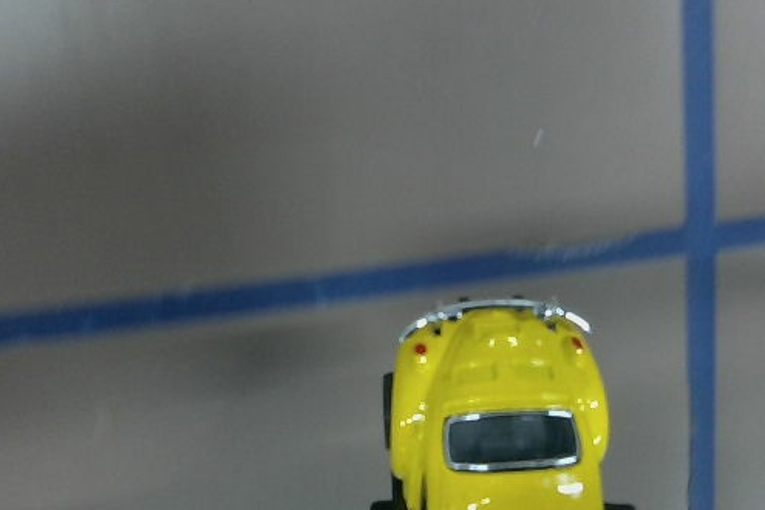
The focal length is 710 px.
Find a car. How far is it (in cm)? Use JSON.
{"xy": [496, 407], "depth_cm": 13.7}
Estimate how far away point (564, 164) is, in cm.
20.5
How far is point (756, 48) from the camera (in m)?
0.205
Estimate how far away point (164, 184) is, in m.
0.191
